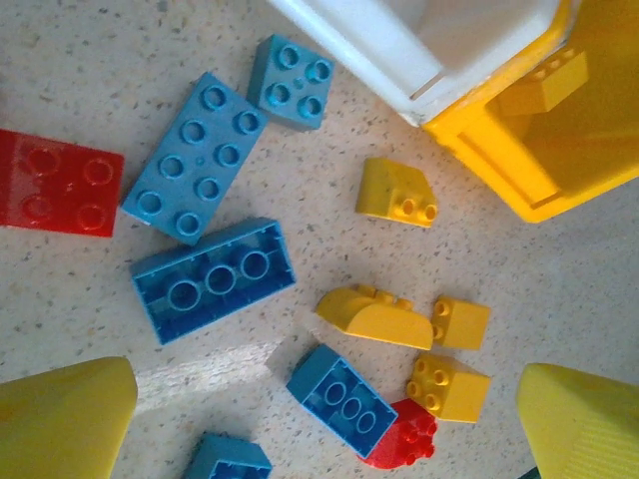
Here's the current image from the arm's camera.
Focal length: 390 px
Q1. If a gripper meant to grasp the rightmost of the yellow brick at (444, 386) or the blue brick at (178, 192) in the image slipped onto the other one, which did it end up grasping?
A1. the blue brick

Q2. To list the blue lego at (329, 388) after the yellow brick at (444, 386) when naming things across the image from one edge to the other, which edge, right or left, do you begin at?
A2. right

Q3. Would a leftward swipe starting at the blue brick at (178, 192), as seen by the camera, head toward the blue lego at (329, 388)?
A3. no

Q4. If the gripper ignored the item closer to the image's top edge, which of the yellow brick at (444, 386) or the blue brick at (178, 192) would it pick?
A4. the yellow brick

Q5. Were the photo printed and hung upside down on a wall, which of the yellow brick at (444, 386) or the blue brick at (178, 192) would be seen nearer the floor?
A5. the blue brick

